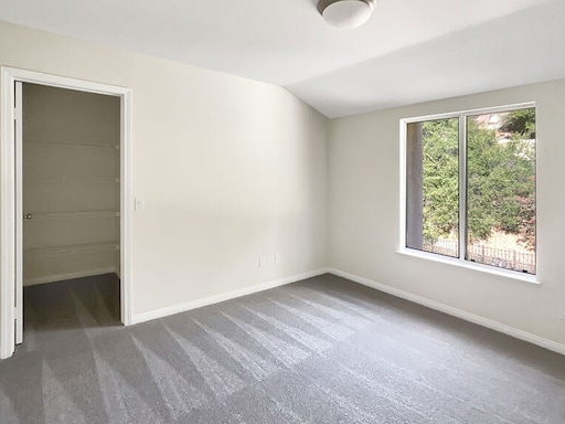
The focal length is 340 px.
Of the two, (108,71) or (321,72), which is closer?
(108,71)

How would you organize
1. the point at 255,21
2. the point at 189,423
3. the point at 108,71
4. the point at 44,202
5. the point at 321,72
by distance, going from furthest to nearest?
1. the point at 44,202
2. the point at 321,72
3. the point at 108,71
4. the point at 255,21
5. the point at 189,423

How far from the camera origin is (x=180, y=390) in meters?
2.20

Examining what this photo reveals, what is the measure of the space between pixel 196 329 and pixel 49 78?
241 cm

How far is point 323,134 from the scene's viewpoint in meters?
4.77

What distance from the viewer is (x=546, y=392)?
7.36 feet

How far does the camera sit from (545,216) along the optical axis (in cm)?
286

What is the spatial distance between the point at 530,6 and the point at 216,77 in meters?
2.65

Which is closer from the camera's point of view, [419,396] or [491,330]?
[419,396]

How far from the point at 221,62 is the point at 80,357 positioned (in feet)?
9.27

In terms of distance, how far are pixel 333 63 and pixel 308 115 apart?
131cm

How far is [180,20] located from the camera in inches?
94.9

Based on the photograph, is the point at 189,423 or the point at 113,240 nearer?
the point at 189,423

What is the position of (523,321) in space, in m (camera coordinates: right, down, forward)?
(2.12, 0.96, 2.99)

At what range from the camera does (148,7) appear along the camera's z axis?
7.30ft

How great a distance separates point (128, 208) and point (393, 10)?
8.59 ft

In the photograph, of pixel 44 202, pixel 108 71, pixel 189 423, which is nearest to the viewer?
pixel 189 423

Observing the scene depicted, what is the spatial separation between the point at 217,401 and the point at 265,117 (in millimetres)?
3001

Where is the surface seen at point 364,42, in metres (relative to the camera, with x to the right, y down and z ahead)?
(0.66, -1.37, 2.71)

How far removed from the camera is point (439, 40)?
8.44 feet

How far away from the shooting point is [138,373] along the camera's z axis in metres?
2.37

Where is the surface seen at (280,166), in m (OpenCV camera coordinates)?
(-0.02, -0.58, 4.24)

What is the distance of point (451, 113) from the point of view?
3503mm
